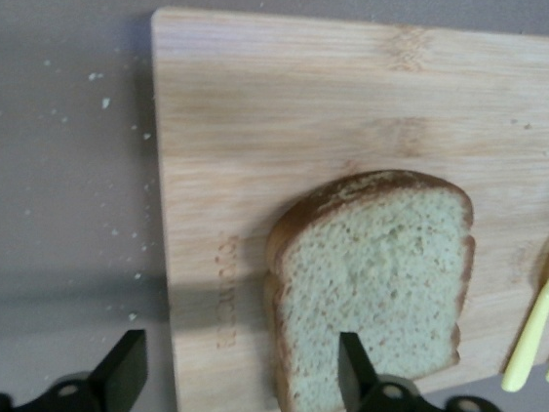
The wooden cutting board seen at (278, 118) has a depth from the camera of 14.9 centimeters.
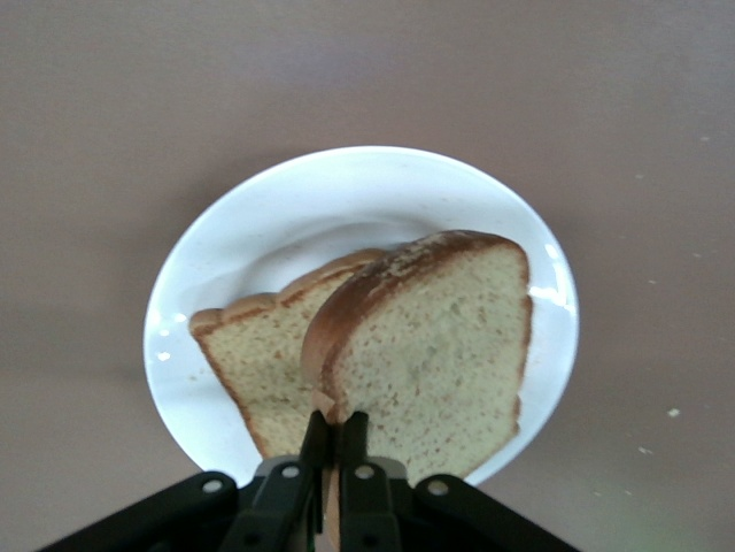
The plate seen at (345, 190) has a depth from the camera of 20.2 centimeters.
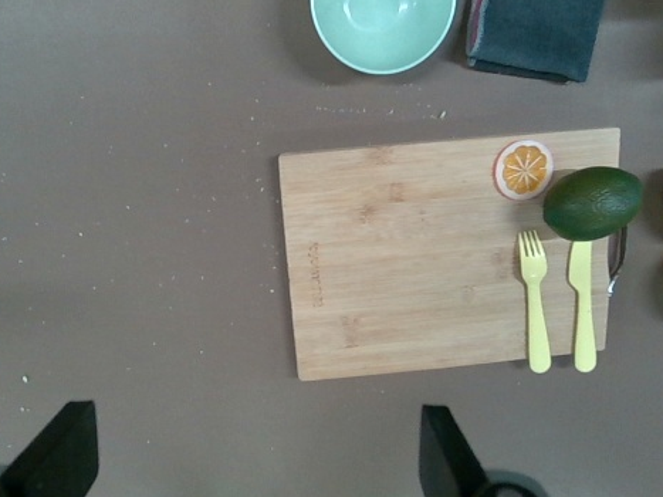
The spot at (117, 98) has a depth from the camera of 48.9 centimeters.
